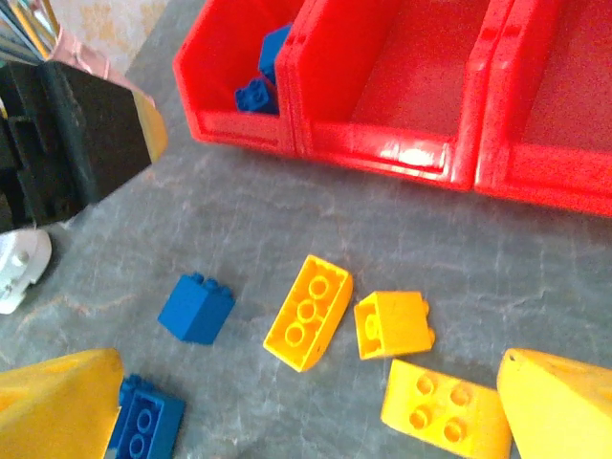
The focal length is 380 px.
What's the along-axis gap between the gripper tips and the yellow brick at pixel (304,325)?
11.2cm
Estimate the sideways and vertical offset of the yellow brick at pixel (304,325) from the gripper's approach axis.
left 0.4cm, down 8.3cm
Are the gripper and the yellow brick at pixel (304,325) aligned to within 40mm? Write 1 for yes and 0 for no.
0
